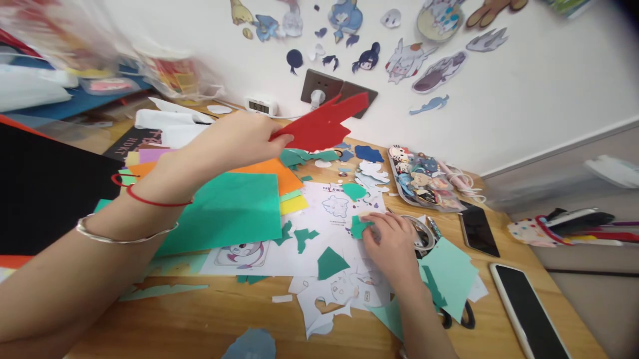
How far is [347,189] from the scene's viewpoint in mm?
348

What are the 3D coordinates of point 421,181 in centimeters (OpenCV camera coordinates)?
(26.0, 0.5, 40.2)

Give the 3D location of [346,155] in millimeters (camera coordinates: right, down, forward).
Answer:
(73, -89, 428)

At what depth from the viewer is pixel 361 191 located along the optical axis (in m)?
0.356

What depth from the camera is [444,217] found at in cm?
38.3

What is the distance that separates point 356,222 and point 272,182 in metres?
0.187

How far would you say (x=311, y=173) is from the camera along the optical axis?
355 millimetres

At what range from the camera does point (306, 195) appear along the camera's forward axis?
31.5 centimetres

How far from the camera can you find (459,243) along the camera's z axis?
34.8 cm

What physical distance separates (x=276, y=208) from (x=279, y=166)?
4.45 inches

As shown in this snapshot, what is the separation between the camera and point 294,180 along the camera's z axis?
315mm

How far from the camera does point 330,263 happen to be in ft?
0.797

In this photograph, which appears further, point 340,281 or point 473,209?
point 473,209

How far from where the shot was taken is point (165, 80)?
0.319 m

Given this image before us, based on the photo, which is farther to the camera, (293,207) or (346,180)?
(346,180)

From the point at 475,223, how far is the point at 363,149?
1.537 feet

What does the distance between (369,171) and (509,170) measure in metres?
0.497

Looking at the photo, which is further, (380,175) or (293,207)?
(380,175)

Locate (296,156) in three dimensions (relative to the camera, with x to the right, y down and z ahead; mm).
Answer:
(-50, -67, 344)

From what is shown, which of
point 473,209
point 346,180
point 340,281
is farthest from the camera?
point 473,209

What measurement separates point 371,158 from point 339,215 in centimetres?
25.8

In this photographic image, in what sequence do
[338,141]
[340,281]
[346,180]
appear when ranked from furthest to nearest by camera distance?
[346,180] → [338,141] → [340,281]

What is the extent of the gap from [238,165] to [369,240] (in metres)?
0.247
